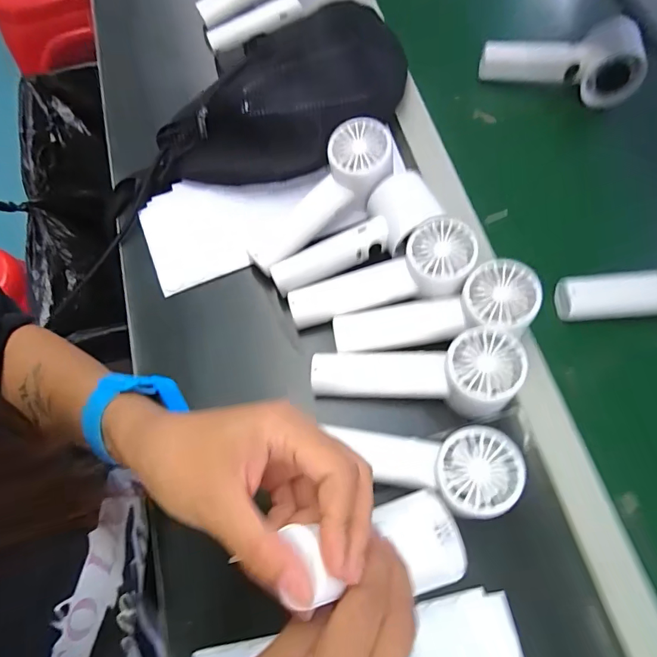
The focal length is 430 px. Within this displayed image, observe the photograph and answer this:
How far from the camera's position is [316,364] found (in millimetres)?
346

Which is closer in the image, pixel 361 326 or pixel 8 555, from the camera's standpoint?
pixel 8 555

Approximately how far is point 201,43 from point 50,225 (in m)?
0.348

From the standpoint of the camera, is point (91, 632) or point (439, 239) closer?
point (91, 632)

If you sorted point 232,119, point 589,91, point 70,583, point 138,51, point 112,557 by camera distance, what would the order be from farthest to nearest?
point 138,51 → point 589,91 → point 232,119 → point 112,557 → point 70,583

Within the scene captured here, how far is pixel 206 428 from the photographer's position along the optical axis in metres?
0.199

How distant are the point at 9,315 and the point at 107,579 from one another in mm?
208

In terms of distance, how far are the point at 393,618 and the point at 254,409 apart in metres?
0.107

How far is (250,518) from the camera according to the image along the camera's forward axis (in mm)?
177

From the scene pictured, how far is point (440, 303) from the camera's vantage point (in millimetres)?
352

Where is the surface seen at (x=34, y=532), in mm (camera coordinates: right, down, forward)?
(-132, 92, 190)

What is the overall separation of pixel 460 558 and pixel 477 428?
0.082 m

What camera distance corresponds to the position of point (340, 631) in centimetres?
16.8

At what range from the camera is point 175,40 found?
647 mm

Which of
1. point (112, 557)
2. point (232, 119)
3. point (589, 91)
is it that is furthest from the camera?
point (589, 91)

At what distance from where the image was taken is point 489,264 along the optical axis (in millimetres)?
331

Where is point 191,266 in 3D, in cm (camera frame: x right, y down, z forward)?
(-12.8, -5.8, 40.5)

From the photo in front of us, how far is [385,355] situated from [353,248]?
96 mm

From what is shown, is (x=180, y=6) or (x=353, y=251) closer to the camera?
(x=353, y=251)

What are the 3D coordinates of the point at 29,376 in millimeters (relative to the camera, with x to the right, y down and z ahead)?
(-193, 31, 276)

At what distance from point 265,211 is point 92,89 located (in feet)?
1.816

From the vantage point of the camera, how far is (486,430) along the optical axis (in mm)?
287

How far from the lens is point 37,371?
0.277 m
